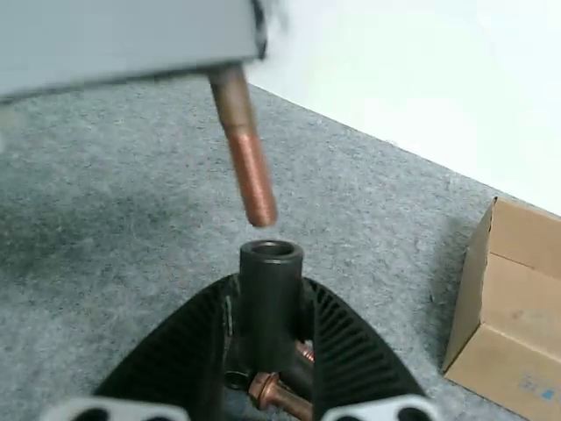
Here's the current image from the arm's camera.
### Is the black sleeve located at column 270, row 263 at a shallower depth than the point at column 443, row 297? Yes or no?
yes

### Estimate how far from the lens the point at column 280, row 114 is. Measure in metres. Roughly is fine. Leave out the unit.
0.50

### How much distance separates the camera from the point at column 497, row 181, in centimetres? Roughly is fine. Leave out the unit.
43

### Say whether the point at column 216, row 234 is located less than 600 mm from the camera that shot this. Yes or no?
yes

